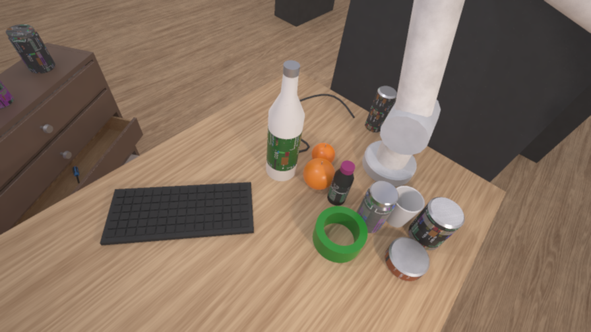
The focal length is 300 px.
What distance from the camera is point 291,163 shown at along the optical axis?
27.82 inches

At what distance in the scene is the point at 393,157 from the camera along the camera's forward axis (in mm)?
732

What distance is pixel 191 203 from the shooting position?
0.664 m

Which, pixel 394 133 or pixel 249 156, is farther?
pixel 249 156

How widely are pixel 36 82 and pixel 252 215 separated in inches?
34.50

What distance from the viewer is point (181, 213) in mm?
647

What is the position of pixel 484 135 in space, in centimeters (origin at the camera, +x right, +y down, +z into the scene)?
(67.2, -10.9, 107.2)

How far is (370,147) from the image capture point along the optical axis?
0.804m

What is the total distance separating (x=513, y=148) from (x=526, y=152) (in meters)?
1.111

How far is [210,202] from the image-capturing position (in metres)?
0.670

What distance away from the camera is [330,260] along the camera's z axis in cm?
62.8

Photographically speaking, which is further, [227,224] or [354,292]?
[227,224]

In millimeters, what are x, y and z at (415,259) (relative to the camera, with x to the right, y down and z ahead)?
(244, 190, 614)

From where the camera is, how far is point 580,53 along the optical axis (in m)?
0.790

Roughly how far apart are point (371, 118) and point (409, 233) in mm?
344

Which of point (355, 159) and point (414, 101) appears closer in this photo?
point (414, 101)

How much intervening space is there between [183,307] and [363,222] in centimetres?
38.5
